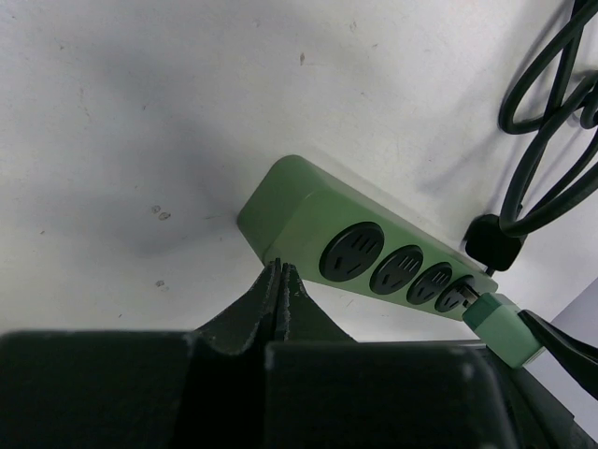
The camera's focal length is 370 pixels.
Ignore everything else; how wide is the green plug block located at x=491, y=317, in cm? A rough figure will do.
about 3 cm
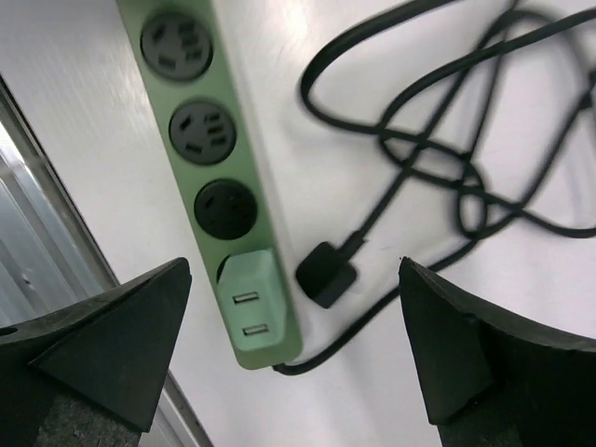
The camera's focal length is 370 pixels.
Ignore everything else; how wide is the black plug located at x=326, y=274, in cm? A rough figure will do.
about 4 cm
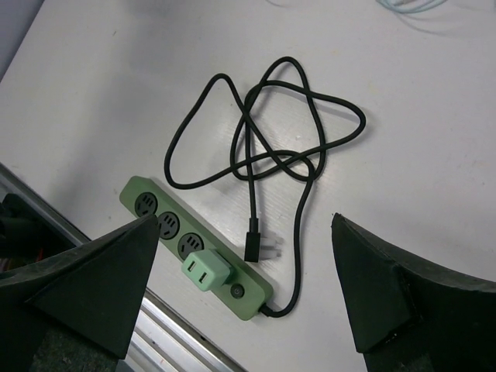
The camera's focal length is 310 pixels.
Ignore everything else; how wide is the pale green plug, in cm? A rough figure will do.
about 5 cm
